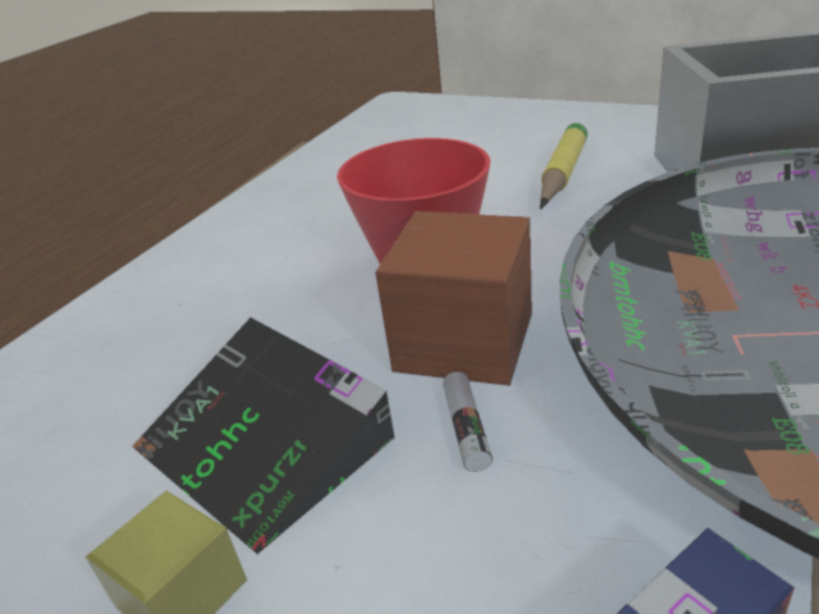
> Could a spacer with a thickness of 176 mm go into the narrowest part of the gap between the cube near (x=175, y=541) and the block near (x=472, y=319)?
No.
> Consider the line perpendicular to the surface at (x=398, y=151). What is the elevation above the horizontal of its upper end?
13 deg.
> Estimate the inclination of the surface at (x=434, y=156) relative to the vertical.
14 deg.
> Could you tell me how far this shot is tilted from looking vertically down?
56 deg.
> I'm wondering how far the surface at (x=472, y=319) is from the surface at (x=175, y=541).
127 mm.
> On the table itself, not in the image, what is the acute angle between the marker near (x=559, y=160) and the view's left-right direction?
69 deg.
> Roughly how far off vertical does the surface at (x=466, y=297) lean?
0 deg.
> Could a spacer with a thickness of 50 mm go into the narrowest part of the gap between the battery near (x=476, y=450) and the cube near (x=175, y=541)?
Yes.
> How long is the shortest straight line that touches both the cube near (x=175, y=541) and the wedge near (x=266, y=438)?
9 mm.
